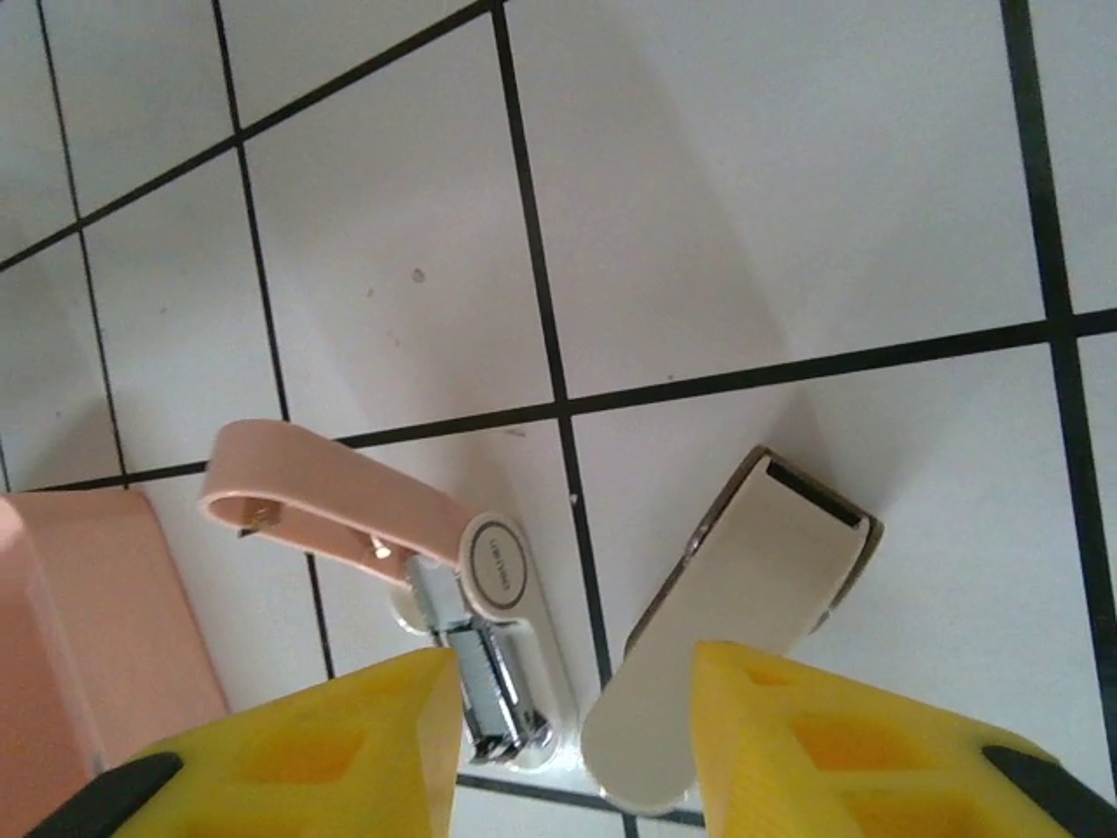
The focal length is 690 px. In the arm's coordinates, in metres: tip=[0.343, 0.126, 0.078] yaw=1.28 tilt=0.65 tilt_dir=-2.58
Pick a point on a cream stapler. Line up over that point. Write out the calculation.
Cream stapler: at (781, 549)
Where the gripper would land: (662, 613)
Offset right in the picture: about 0.018 m
Offset up in the picture: about 0.011 m
Picture right, in the arm's axes = (cos(yaw), sin(yaw)) = (cos(1.28), sin(1.28)) = (0.287, 0.958)
Picture up, in the arm's axes = (-sin(yaw), cos(yaw)) = (-0.958, 0.287)
Move = offset right * picture right + offset up * picture up = 0.018 * (0.287, 0.958) + 0.011 * (-0.958, 0.287) = (-0.005, 0.020) m
Target = tip + move = (0.343, 0.126) + (-0.005, 0.020) = (0.338, 0.146) m
Length of the move = sqrt((-0.005)^2 + 0.020^2) = 0.021 m
Lined up already (within 0.02 m)? 0.021 >= 0.02, so no
